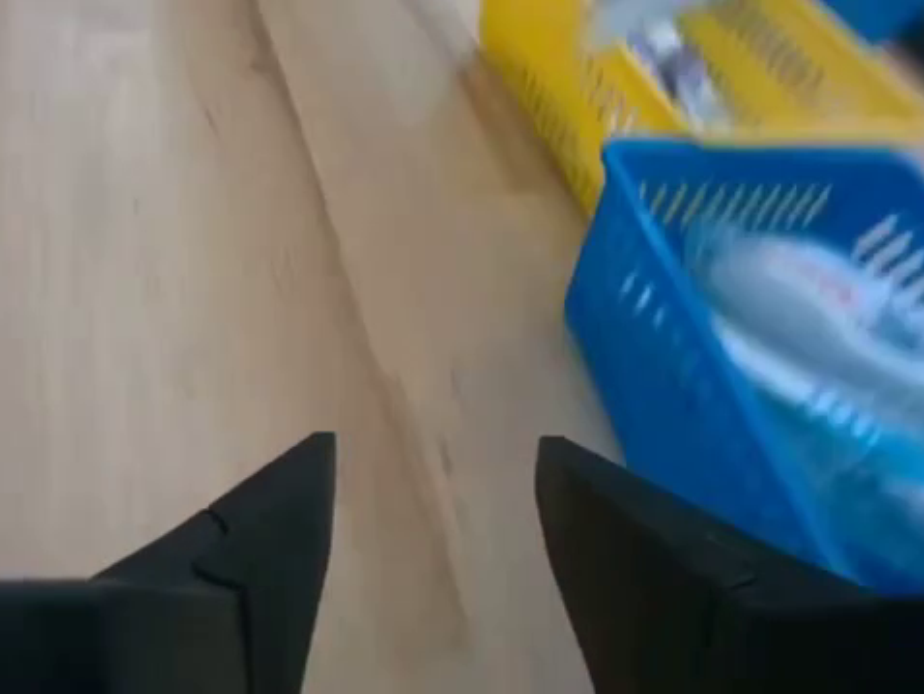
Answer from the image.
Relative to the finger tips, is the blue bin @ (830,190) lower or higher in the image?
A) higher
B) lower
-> A
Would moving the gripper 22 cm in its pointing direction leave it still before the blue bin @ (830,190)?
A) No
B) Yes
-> A
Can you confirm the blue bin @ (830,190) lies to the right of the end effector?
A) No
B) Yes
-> B
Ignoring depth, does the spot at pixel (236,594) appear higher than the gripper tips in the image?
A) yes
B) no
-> B
